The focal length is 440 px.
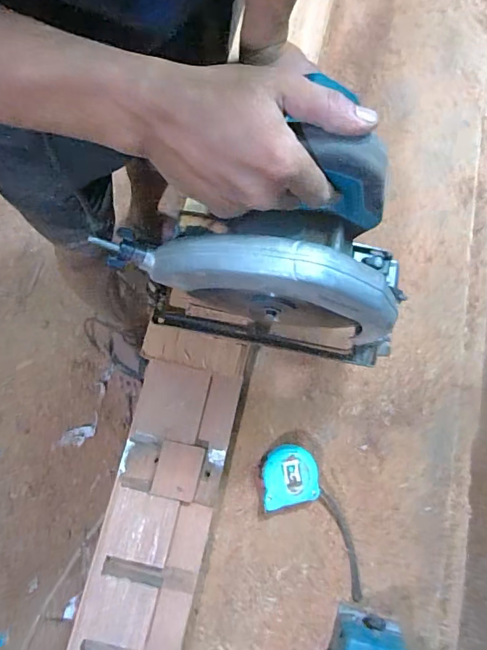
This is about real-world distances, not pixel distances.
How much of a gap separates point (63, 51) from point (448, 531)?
0.632 metres

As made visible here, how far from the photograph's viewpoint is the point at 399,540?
0.539 meters

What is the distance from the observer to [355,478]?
54.9cm

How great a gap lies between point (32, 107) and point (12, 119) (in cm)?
1.5

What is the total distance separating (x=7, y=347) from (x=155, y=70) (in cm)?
108.1

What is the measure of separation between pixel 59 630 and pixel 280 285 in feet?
3.741

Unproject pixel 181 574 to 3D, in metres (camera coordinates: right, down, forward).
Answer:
(-0.063, 0.255, 0.474)

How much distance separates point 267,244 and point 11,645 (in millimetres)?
1223

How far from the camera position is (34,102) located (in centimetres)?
26.0

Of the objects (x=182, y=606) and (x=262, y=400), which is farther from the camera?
(x=262, y=400)

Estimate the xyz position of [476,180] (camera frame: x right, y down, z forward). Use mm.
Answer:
(355, -219, 652)

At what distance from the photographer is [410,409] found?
0.573m

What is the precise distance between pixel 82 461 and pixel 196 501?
2.392 ft

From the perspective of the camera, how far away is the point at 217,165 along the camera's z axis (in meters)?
0.264

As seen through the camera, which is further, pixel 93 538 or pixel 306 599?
pixel 93 538

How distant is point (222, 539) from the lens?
0.523m

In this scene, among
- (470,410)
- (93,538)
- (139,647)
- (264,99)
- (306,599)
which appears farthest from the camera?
(93,538)

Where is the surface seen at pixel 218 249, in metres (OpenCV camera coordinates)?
(-0.016, -0.050, 0.293)

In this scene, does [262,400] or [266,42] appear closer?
[266,42]

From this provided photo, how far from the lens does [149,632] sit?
1.494ft

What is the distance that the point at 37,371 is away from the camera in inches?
45.55

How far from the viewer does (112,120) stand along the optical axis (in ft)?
0.853

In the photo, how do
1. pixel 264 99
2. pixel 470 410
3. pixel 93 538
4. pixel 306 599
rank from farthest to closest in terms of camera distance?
pixel 93 538, pixel 470 410, pixel 306 599, pixel 264 99
